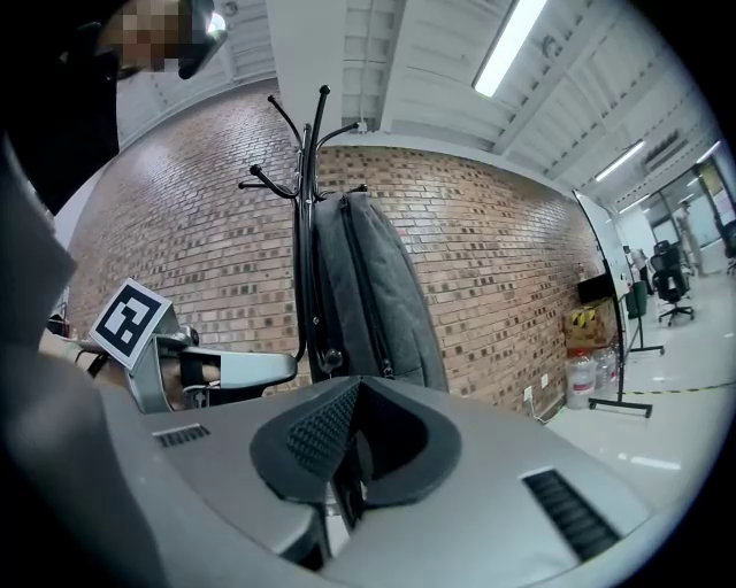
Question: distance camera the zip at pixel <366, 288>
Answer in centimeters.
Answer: 17.6 cm.

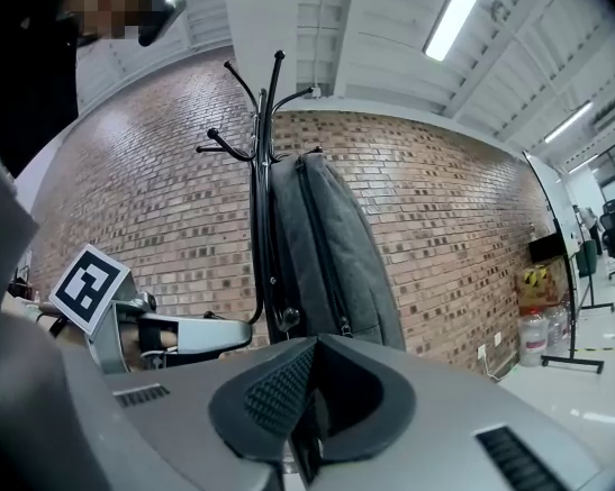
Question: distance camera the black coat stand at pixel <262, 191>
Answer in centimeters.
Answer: 32.3 cm.

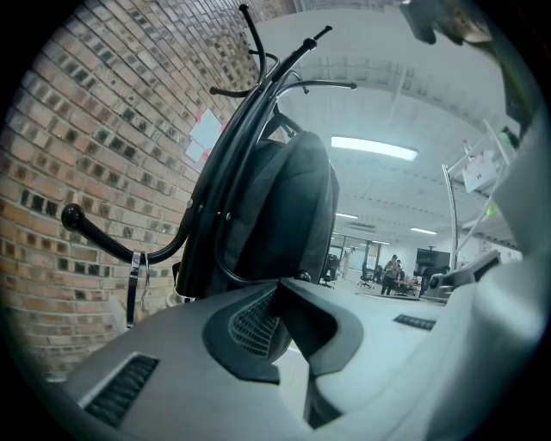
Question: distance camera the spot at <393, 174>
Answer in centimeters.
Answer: 193.8 cm.

